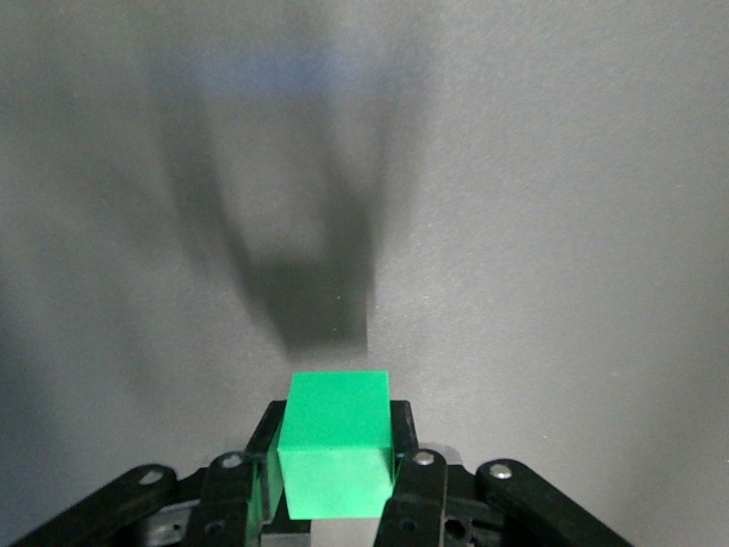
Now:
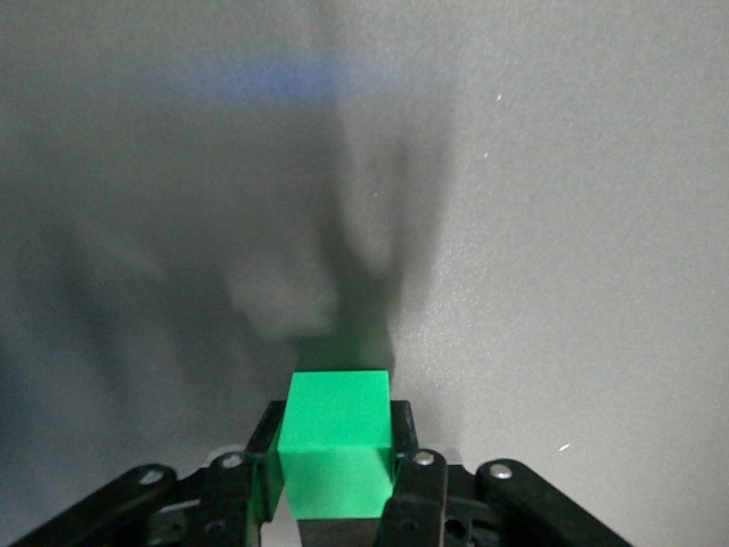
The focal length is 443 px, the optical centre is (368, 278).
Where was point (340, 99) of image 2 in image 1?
[228, 298]
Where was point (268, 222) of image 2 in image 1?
[185, 366]
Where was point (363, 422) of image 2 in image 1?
moved
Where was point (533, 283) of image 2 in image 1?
hidden
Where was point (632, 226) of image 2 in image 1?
[447, 369]
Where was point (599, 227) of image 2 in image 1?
[423, 369]
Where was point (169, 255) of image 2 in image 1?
[116, 384]
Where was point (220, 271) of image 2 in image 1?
[153, 394]
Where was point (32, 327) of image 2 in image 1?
[17, 427]
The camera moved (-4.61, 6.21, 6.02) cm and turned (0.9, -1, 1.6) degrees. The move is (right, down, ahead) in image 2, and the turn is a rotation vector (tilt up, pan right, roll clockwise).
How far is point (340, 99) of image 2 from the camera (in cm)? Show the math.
In image 1: (228, 298)
Lens distortion: small
Without the rotation = (228, 298) rotated by (-0.9, 1, -1.6) degrees = (237, 309)
Parallax in y = 309 − 99 = 210 px
Pixels from centre = 309 − 278 = 31 px
Depth = (focal length × move down − pixels from centre × move ahead) / parallax = (443 × 6.21 − 31 × 6.02) / 210 = (2751.03 − 186.62) / 210 = 2564.41 / 210 = 12.2 cm
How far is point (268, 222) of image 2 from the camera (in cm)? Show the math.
In image 1: (185, 366)
Lens distortion: small
Without the rotation = (185, 366) rotated by (-0.9, 1, -1.6) degrees = (196, 378)
Parallax in y = 378 − 222 = 156 px
Pixels from centre = 378 − 278 = 100 px
Depth = (focal length × move down − pixels from centre × move ahead) / parallax = (443 × 6.21 − 100 × 6.02) / 156 = (2751.03 − 602) / 156 = 2149.03 / 156 = 13.8 cm
